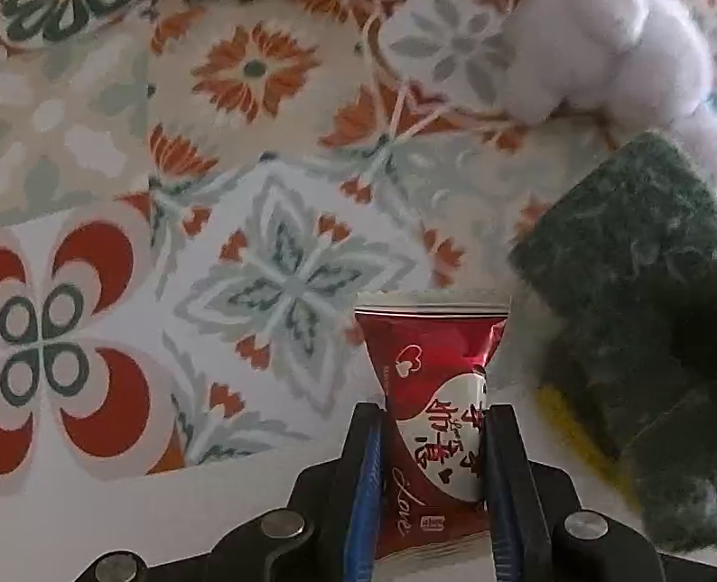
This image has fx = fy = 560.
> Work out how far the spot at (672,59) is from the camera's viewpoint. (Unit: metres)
around 0.17 m
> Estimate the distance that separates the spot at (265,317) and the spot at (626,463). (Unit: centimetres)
around 12 cm
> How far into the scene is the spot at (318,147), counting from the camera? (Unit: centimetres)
around 20 cm
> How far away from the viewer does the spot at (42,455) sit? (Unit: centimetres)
around 16 cm
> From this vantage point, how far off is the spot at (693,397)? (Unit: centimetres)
around 13 cm
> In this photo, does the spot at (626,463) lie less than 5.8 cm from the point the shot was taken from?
no
